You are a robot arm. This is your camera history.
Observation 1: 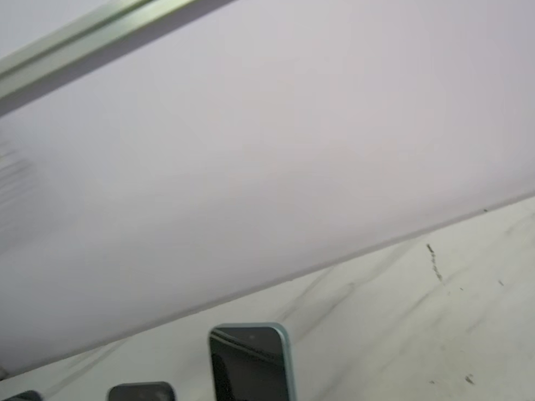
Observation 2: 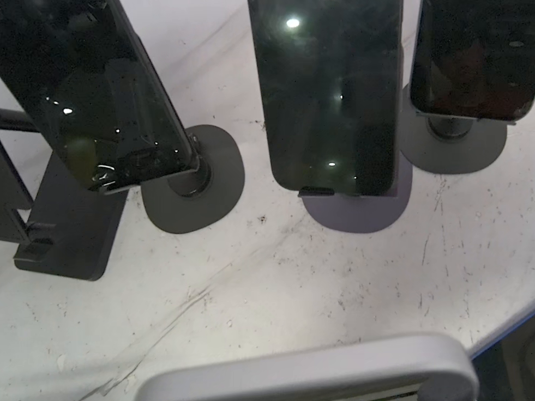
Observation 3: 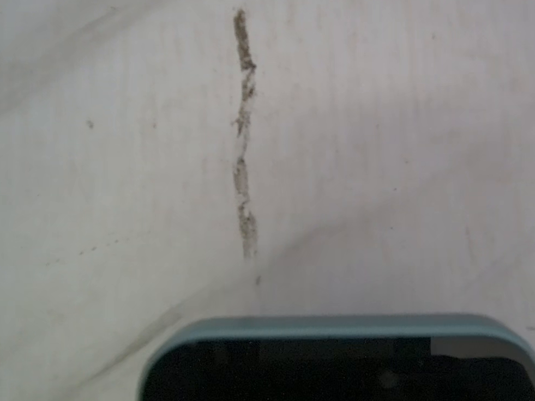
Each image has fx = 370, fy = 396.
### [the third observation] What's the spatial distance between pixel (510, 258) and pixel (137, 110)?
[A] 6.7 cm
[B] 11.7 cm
B

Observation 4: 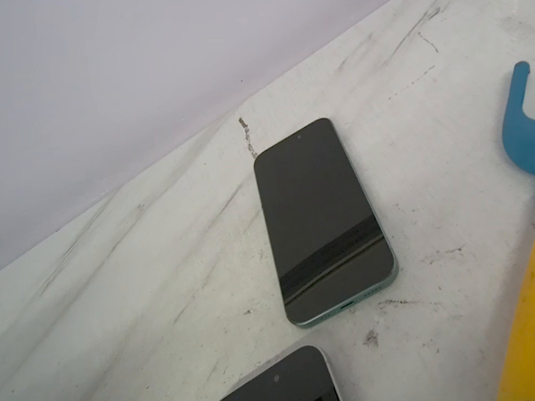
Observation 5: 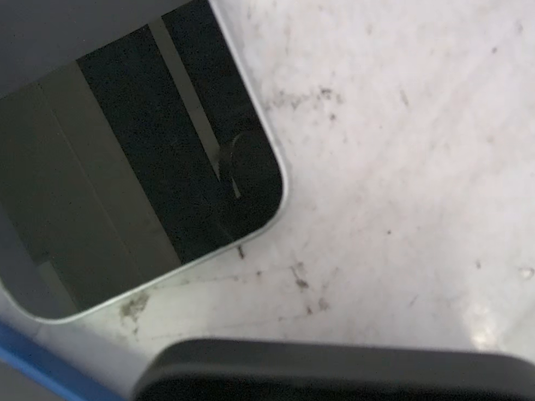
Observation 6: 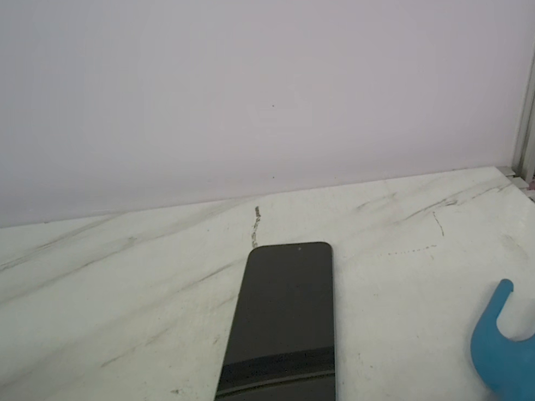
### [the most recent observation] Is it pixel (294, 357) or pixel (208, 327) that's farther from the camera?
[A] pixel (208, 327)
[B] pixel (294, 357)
A

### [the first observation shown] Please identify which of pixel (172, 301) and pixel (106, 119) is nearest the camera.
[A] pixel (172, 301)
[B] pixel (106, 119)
B

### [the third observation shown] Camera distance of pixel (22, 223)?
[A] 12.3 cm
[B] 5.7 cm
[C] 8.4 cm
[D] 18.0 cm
A

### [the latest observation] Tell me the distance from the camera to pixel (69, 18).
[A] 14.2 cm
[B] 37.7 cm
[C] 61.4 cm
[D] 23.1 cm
B

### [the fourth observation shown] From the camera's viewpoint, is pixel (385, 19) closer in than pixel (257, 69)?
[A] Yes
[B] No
A

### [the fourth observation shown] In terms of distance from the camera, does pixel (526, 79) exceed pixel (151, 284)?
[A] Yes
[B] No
B

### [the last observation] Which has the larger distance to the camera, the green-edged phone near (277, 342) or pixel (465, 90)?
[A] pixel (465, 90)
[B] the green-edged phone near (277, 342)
A

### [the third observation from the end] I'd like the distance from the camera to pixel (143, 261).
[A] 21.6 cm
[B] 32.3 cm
B

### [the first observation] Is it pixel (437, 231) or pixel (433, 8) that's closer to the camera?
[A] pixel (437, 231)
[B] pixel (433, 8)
B

